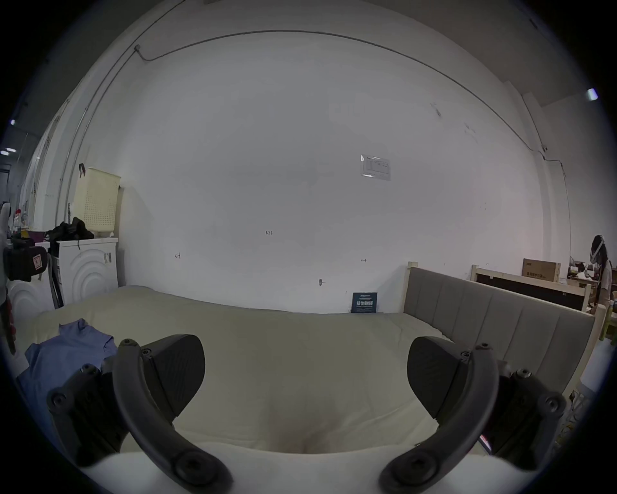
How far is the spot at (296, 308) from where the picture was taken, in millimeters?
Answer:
1127 millimeters
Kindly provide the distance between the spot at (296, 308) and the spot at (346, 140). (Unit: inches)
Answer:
46.3 inches
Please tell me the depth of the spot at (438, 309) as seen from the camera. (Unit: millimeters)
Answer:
747 millimeters
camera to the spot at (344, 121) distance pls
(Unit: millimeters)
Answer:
1097 millimeters
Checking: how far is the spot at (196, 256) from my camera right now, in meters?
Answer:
1.062 meters
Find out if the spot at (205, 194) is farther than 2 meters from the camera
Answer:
no
